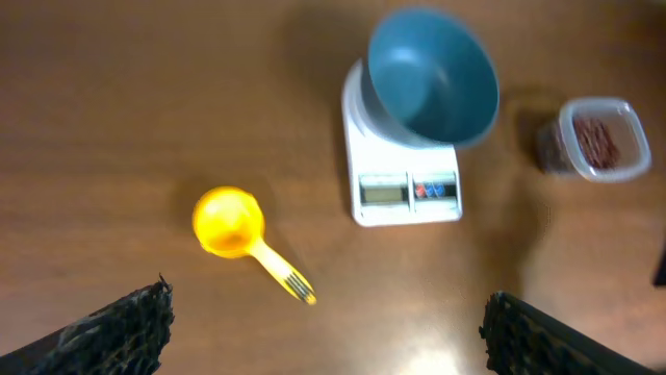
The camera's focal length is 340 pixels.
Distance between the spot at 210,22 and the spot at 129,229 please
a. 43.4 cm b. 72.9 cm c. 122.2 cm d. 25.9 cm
d
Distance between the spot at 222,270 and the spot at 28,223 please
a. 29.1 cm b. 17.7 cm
b
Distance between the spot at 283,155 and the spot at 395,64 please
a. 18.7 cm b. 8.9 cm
a
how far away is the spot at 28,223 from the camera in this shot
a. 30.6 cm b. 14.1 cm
a
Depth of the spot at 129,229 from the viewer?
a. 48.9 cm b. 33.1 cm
b
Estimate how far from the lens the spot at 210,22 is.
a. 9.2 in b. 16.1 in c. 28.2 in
b
